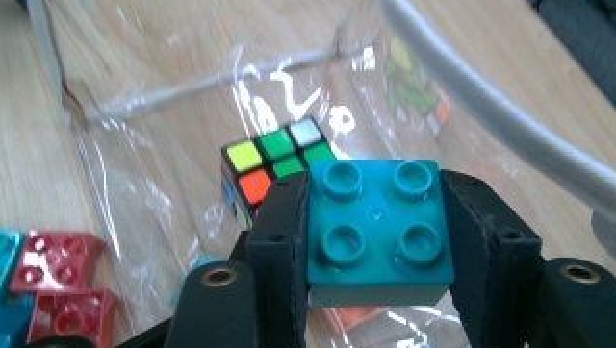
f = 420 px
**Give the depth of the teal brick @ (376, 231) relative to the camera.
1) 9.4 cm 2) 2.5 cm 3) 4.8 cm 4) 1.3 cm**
1

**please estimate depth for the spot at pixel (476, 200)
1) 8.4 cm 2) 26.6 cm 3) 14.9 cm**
1

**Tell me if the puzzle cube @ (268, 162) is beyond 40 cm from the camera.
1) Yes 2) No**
2

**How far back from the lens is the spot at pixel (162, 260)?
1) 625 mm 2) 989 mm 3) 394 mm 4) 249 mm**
4

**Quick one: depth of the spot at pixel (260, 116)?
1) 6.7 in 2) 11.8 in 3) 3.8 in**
2

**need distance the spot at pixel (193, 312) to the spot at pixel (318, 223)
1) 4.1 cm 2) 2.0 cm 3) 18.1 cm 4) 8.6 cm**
1

